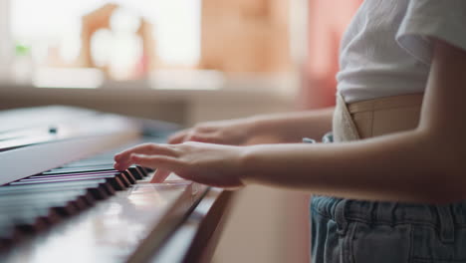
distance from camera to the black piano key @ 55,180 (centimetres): 60.2
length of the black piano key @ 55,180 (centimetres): 9.0
